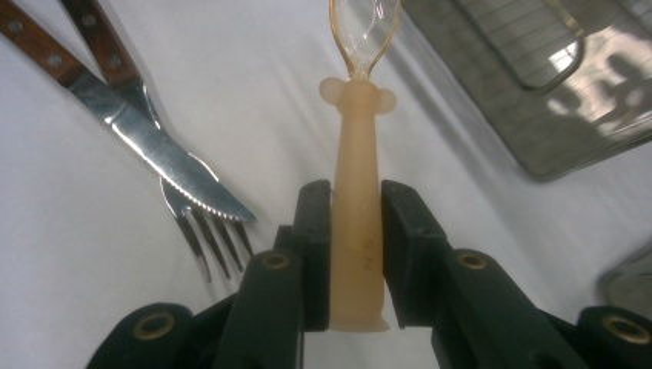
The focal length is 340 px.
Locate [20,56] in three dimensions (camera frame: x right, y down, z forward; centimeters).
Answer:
(-14.7, -6.2, 16.1)

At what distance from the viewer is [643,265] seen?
139 mm

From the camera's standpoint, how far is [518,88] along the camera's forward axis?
137 millimetres

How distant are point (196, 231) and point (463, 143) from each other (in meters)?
0.130

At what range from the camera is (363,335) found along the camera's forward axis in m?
0.135

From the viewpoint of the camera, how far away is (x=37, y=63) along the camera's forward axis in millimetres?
152

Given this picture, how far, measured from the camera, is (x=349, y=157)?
8.7 centimetres

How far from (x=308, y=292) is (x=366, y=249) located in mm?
18

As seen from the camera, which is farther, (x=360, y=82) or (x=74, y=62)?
(x=74, y=62)

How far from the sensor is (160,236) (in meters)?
0.141

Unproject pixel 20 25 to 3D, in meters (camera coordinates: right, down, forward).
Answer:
(-0.143, -0.075, 0.156)

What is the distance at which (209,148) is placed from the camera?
15.4cm

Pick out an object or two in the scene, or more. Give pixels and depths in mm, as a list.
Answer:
- small spoon (357, 185): 84 mm
- wood-handled knife (151, 143): 150 mm

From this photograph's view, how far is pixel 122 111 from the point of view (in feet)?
0.493

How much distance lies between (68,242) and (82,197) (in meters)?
0.019

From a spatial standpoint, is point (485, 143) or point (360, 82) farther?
point (485, 143)

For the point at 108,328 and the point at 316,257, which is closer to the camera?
the point at 316,257

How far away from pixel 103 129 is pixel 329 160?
0.345 feet
